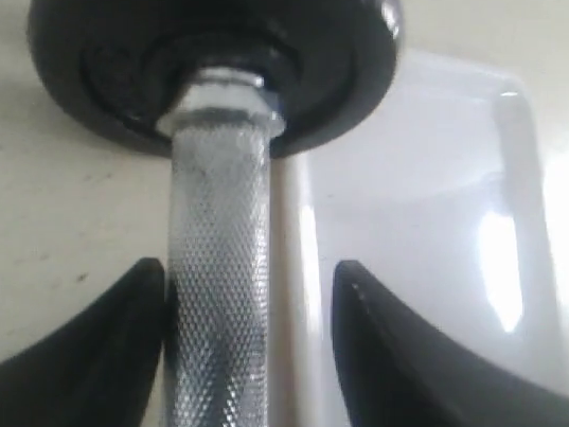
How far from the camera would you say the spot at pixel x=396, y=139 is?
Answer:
8.8 inches
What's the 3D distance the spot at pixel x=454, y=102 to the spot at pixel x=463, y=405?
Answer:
8.3 inches
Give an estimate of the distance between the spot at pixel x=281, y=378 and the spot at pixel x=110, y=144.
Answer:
3.5 inches
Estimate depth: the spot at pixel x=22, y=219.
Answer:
5.1 inches
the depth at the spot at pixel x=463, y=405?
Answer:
2.6 inches
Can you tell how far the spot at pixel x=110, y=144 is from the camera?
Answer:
5.7 inches
